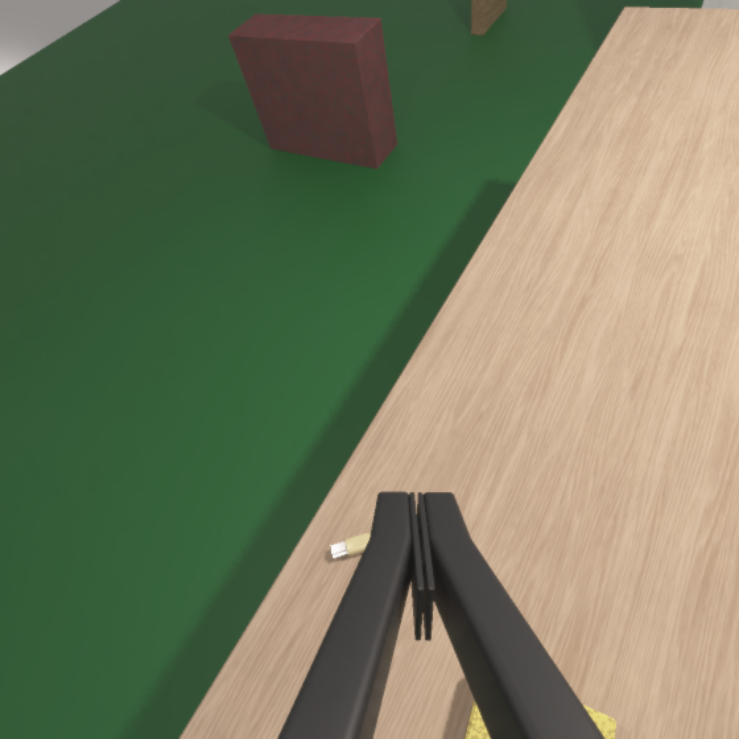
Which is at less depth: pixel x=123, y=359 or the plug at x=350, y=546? The plug at x=350, y=546
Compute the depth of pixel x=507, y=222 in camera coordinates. Roughly 0.64 m
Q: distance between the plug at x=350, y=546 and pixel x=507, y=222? Roughly 0.48 m
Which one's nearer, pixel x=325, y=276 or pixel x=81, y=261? Pixel x=325, y=276
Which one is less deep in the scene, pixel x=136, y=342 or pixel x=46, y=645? Pixel x=46, y=645
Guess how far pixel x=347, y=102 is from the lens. Roughly 1.71 m
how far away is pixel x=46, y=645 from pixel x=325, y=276 Roughly 1.28 m
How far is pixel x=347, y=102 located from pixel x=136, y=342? Roughly 1.17 m
